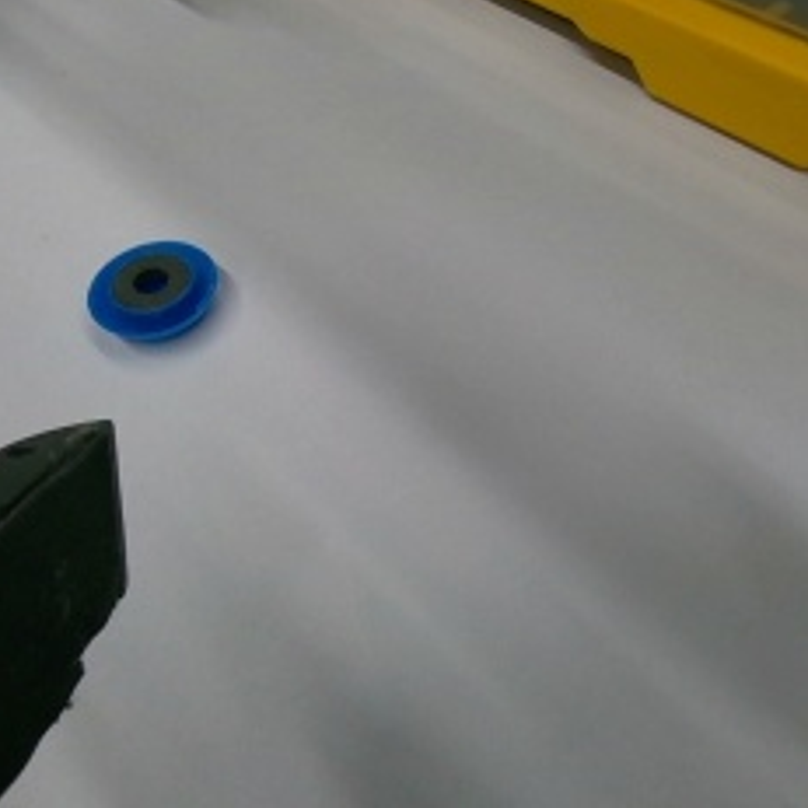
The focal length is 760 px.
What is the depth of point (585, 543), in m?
0.140
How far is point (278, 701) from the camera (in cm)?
12.7
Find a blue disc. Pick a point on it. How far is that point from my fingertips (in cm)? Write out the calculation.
Where the fingertips would meet: at (474, 446), depth: about 11.2 cm
Blue disc: at (155, 285), depth: about 17.6 cm
Forward = object depth - fingertip depth = 17.6 - 11.2 = 6.4 cm
Right of the fingertips: about -6.9 cm
Down from the fingertips: about -3.3 cm
Total distance = sqrt(forward^2 + right^2 + down^2) = sqrt(6.4^2 + (-6.9)^2 + (-3.3)^2) = 10.0 cm
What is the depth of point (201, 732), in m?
0.124
